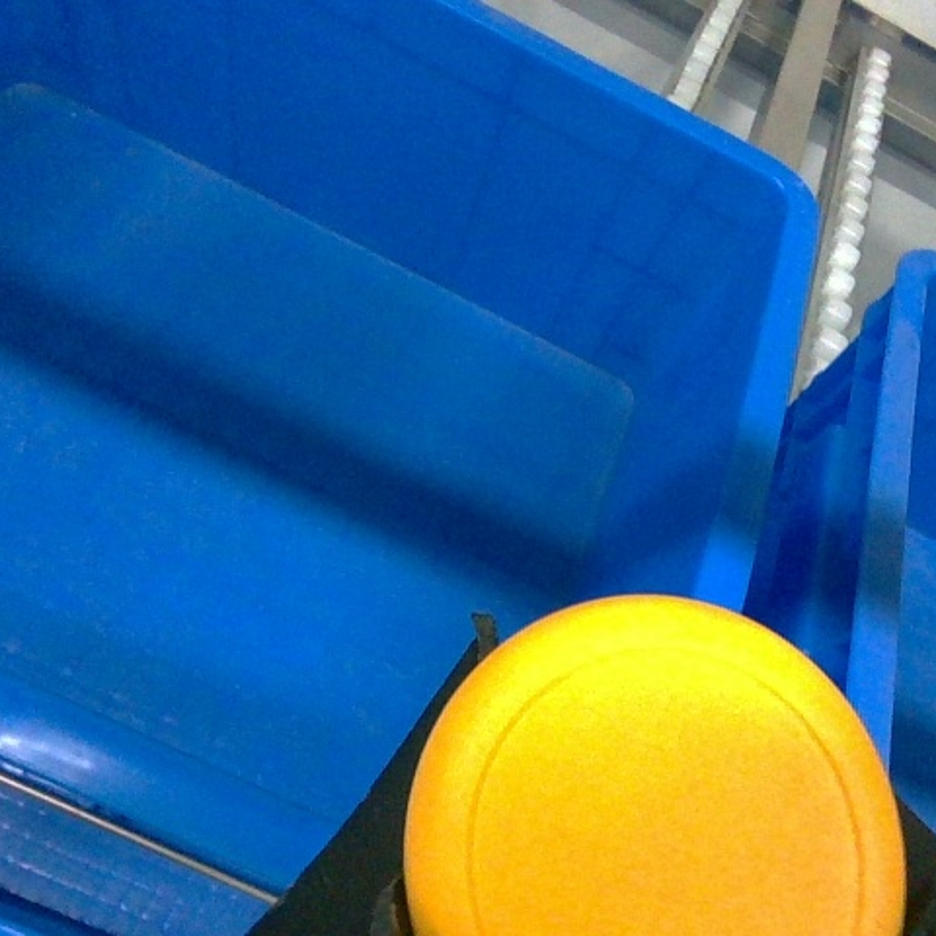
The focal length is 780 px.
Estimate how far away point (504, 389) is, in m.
0.432
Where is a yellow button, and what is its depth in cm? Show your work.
Position in the image: (656, 771)
Opposite edges: (418, 766), (882, 766)
Size in pixels = 882 − 418 = 464 px
Physical size ≈ 3.8 cm
Distance = focal length × physical size / size in pixels = 780 × 3.8 / 464 = 6.4 cm
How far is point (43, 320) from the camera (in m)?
0.376
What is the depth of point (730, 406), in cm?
28.3
